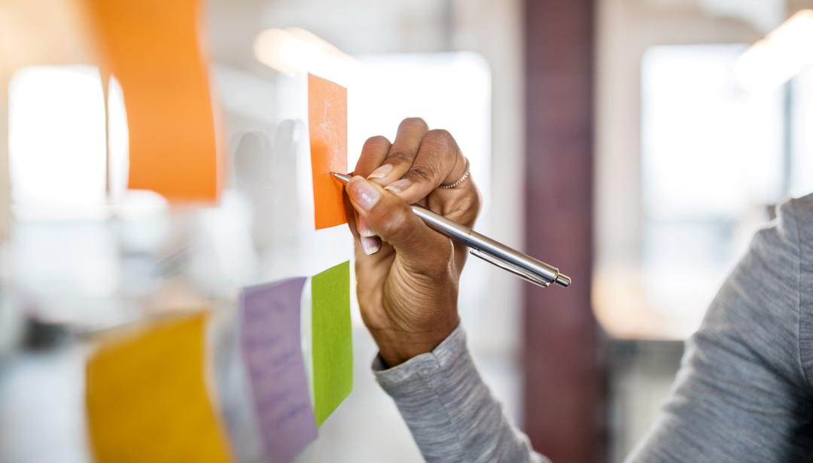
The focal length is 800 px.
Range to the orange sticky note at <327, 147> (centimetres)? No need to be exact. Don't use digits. thirty-nine centimetres
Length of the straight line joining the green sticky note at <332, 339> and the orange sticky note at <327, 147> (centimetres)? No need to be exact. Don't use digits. ten centimetres
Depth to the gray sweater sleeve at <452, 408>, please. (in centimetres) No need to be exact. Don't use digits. forty-five centimetres
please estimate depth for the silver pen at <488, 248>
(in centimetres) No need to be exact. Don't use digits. thirty-nine centimetres
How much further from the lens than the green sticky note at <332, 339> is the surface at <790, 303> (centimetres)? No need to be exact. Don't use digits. seven centimetres
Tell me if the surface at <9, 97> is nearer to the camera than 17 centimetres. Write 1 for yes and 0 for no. 0
